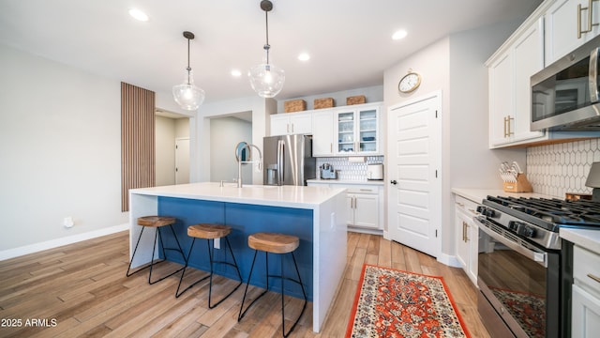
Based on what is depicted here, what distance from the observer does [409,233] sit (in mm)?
3018

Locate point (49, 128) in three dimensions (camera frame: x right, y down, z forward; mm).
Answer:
(-3663, -596, 3102)

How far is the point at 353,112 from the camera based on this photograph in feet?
13.1

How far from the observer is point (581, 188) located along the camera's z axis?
1589mm

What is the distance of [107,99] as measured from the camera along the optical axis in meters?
3.75

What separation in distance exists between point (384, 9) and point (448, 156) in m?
1.73

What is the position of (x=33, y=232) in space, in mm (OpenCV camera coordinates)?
(-3712, 881, 2955)

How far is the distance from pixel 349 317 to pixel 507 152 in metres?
2.41

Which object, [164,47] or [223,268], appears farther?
[164,47]

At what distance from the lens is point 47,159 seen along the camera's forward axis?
10.1 ft

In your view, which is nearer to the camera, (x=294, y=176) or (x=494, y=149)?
(x=494, y=149)

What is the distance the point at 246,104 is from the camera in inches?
195

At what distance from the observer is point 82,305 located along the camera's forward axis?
5.86ft

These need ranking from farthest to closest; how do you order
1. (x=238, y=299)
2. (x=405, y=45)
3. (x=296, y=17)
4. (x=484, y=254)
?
(x=405, y=45)
(x=296, y=17)
(x=238, y=299)
(x=484, y=254)

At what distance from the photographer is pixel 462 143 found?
2.45 meters

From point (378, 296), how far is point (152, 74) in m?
4.59

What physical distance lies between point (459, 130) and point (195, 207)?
3.16 meters

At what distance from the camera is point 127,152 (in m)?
4.00

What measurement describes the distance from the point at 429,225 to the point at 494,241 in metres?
1.38

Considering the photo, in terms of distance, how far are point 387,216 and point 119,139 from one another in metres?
4.93

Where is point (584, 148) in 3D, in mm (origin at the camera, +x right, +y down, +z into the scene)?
(2129, -151, 1589)

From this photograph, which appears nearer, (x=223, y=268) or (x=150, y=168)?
(x=223, y=268)

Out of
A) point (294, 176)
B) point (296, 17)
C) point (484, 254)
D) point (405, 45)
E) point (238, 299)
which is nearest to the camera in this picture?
point (484, 254)
